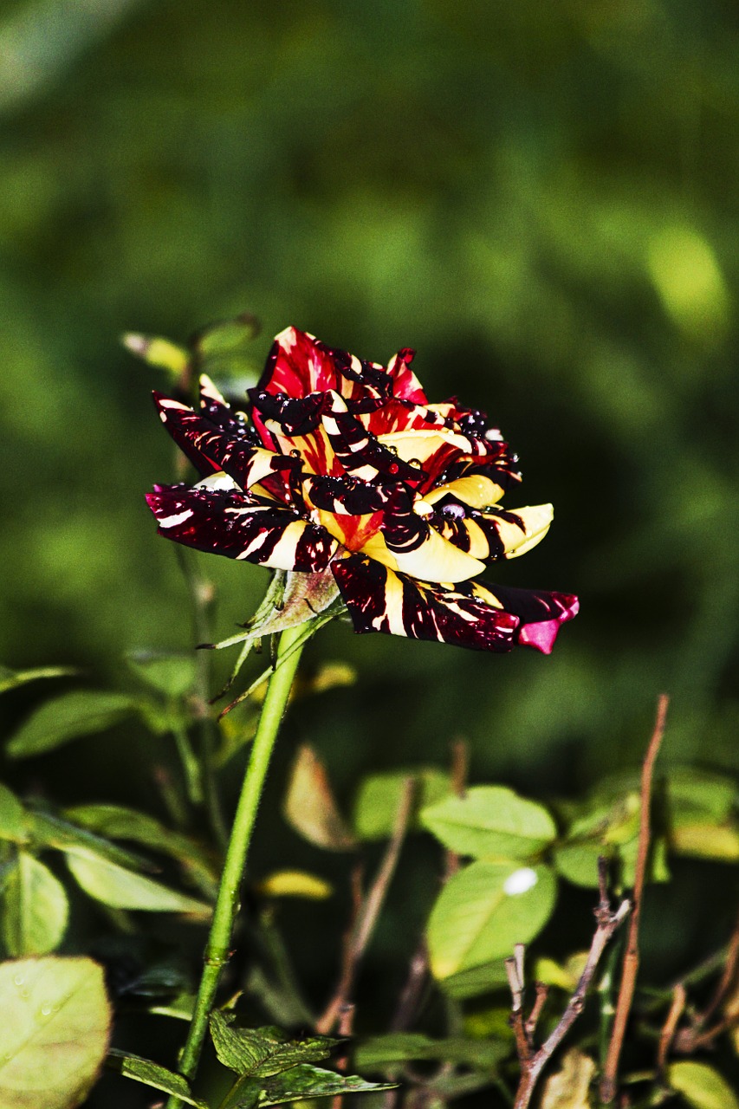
In this photo, of the green leaf at (141, 833) and the yellow petal at (426, 559), the more distant one is the green leaf.
From the lens, the rose flower at (363, 497) is about 28.1 cm away.
The actual distance between the spot at (220, 515) and the crimson petal at (242, 527) is close to 0.5 cm.
Measured from the camera, the closer of the spot at (176, 675) and the crimson petal at (242, 527) is the crimson petal at (242, 527).
In this image, the depth of the brown stick at (637, 913) is roughly 31.7 cm.
Measured in 3D, the distance from the rose flower at (363, 497) to the spot at (38, 908) is 11.6 cm.
